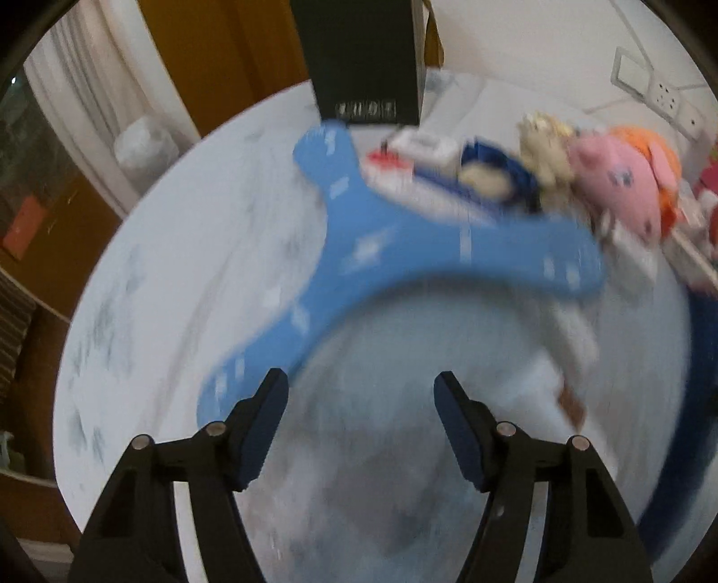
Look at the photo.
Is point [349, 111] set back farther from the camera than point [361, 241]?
Yes.
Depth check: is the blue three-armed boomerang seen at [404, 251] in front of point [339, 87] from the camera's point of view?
Yes.
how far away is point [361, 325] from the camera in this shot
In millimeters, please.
156
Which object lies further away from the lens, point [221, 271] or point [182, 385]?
point [221, 271]
